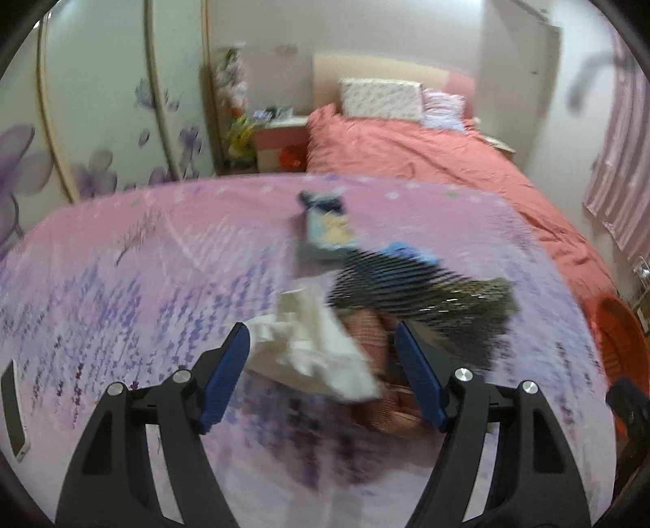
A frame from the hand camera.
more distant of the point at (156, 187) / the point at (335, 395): point at (156, 187)
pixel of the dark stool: can't see any dark stool
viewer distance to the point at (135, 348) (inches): 6.6
